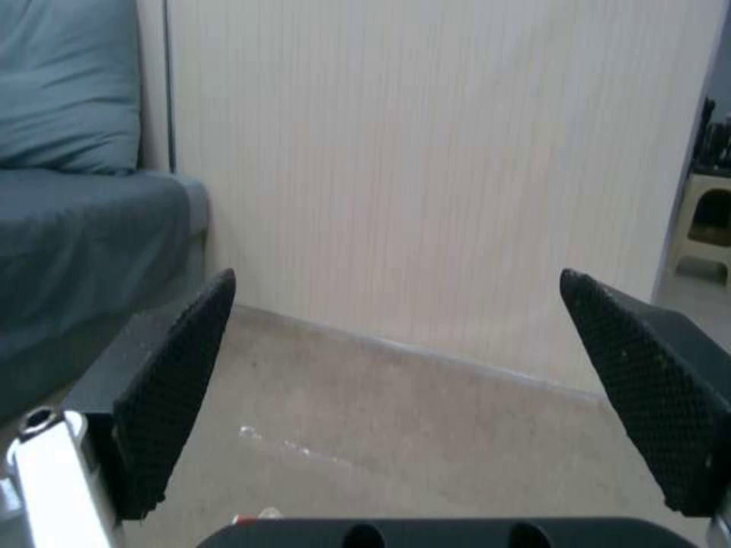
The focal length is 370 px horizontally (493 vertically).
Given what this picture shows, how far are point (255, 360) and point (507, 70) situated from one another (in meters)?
0.770

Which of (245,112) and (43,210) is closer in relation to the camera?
(43,210)

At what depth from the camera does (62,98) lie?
0.901 m

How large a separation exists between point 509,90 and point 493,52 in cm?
7.2

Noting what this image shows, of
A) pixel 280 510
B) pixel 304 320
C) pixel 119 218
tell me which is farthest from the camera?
pixel 304 320

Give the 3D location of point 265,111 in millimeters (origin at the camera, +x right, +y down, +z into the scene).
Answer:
(-267, -328, 986)

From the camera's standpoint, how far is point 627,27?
73.0cm

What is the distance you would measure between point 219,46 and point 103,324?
594mm

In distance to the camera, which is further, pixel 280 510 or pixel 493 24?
pixel 493 24

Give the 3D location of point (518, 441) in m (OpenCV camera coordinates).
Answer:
(0.317, 0.257, 0.761)

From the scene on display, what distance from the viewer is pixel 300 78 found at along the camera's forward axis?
94.0cm

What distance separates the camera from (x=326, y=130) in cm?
95.3

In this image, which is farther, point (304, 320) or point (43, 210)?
point (304, 320)

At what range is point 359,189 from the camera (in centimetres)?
96.7

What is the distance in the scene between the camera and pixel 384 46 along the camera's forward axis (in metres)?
0.867

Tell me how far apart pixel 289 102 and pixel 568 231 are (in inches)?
28.58

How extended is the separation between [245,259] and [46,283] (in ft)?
1.663

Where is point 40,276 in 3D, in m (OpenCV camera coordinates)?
(-0.559, 0.002, 0.633)

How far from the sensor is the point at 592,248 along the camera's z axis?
33.38 inches

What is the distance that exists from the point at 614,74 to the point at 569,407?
1.844 feet

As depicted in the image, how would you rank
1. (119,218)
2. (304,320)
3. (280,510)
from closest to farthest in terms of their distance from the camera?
(280,510), (119,218), (304,320)

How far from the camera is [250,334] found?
39.65 inches

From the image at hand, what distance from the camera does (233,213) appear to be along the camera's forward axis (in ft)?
3.557
